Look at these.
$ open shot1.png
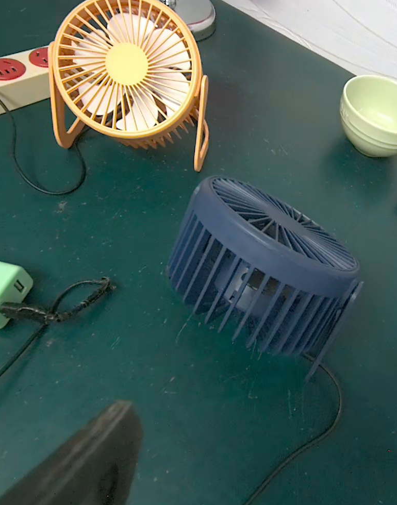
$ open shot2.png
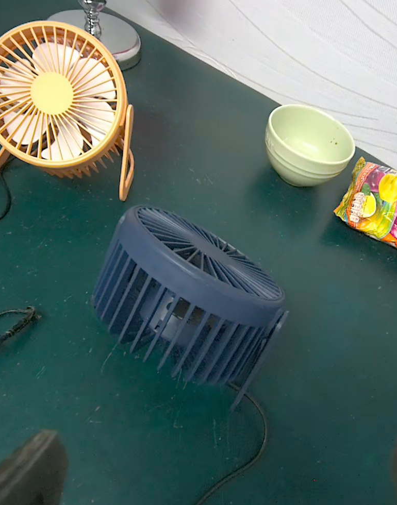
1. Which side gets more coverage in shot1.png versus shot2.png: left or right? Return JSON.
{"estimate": "left"}
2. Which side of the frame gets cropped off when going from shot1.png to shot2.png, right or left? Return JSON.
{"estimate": "left"}
